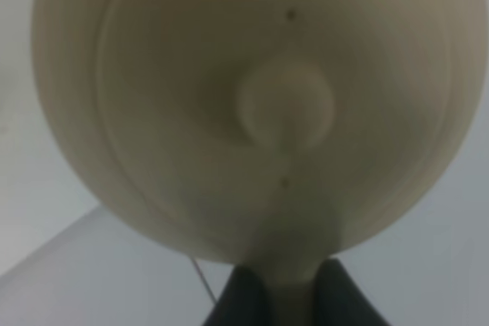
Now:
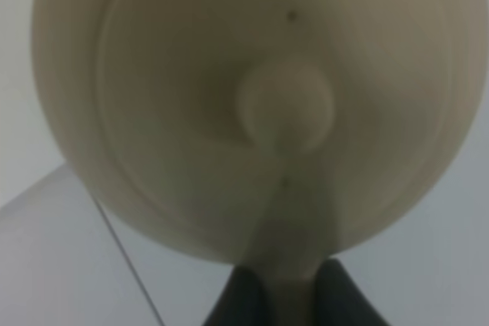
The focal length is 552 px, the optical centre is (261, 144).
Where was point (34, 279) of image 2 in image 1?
[106, 294]
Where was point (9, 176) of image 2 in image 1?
[83, 191]
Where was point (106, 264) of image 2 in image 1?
[177, 280]
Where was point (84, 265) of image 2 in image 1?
[155, 280]
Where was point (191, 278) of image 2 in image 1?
hidden
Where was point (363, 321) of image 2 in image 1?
on the gripper
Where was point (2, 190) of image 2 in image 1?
[76, 206]
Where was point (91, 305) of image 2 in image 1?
[162, 321]
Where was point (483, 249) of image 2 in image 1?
out of view
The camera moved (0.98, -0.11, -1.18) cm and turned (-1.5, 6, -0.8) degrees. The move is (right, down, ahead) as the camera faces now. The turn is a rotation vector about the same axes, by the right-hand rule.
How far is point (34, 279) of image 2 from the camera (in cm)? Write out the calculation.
In image 1: (106, 294)
Lens distortion: small
Corrected for the turn = (106, 294) rotated by (1.5, -6, 0.8) degrees = (41, 281)
Parallax in x = 41 − 34 = 7 px, too small to triangulate
Depth by eye ≈ 47.0 cm
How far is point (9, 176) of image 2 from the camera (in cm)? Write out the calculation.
In image 1: (83, 191)
Lens distortion: small
Corrected for the turn = (83, 191) rotated by (1.5, -6, 0.8) degrees = (17, 175)
Parallax in x = 17 − 9 = 8 px, too small to triangulate
Depth by eye ≈ 42.5 cm
